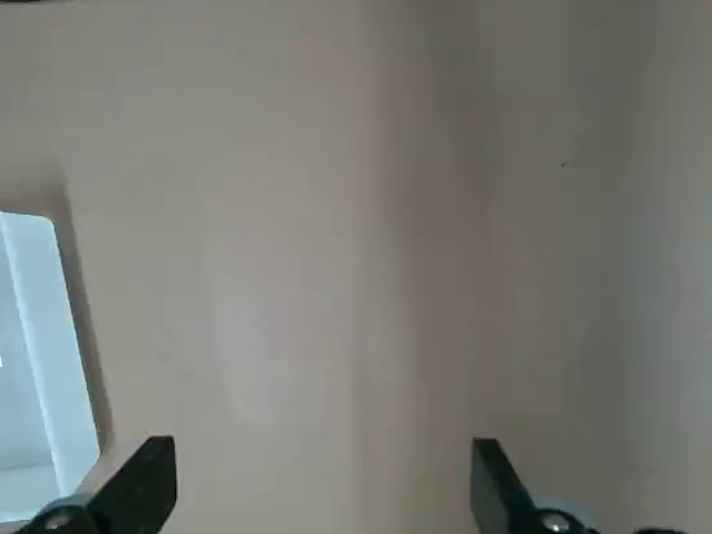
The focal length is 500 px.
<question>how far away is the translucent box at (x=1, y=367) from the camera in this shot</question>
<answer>About 0.59 meters.</answer>
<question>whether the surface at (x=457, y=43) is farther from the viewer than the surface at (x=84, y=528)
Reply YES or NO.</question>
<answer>YES.</answer>
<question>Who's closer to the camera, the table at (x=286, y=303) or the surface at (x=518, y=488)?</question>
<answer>The surface at (x=518, y=488).</answer>
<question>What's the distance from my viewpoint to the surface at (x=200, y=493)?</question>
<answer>About 0.62 meters.</answer>
